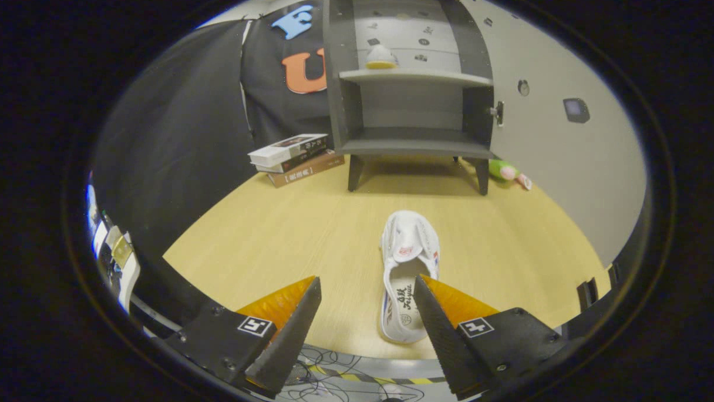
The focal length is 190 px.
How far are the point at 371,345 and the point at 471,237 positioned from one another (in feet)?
0.795

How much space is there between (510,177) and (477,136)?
6.54 inches

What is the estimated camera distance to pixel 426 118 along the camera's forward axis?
450 millimetres

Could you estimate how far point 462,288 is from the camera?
185 mm

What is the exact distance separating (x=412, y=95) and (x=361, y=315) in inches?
21.72

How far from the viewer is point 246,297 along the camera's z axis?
178 mm

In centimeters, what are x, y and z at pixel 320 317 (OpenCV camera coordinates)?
(-4.2, 14.4, 16.6)

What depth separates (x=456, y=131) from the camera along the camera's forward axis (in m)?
0.433

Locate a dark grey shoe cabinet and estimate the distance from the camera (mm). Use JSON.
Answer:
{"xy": [413, 91], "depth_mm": 412}

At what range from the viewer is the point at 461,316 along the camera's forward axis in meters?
0.074

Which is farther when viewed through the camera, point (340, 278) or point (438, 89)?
point (438, 89)

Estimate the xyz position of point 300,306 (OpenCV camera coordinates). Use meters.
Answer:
(-0.036, 0.074, 0.095)

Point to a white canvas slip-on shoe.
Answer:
(408, 268)

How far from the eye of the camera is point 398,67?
0.941 feet

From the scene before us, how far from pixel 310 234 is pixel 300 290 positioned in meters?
0.174

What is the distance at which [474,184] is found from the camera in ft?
1.384

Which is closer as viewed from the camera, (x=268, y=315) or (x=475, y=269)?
(x=268, y=315)

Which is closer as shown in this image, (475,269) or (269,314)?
(269,314)

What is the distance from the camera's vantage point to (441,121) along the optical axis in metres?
0.445
